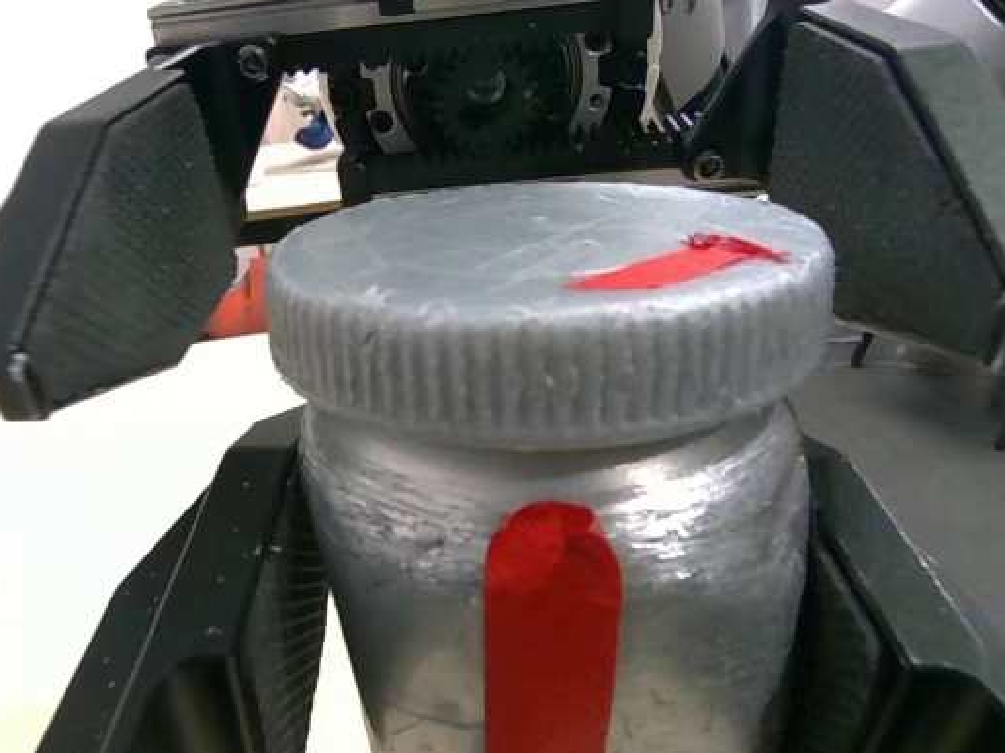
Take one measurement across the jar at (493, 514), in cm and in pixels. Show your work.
Actual size: about 4.2 cm
Opposite edges: (313, 514), (806, 514)
Apparent size = 806 - 313 = 493 px
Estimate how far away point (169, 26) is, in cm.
10.7
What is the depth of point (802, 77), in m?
0.084
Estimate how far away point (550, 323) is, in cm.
5.3
